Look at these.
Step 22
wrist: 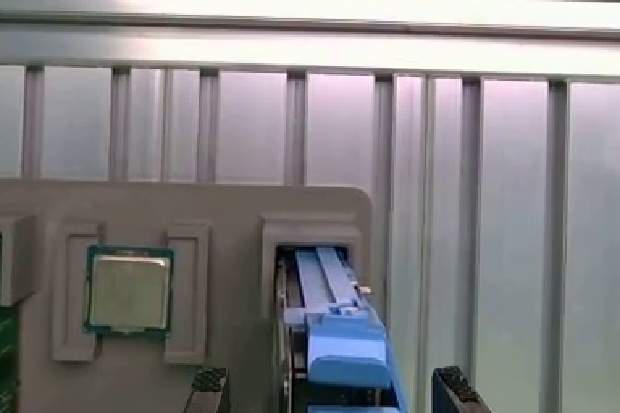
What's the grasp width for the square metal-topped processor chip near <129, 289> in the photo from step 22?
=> The square metal-topped processor chip near <129, 289> in the photo from step 22 has a width of 0.036 metres.
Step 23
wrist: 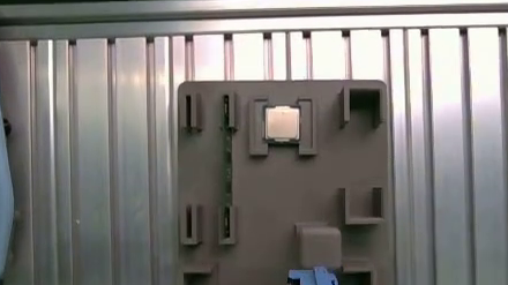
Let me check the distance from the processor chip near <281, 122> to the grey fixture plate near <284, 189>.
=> The real-world distance between the processor chip near <281, 122> and the grey fixture plate near <284, 189> is approximately 0.065 metres.
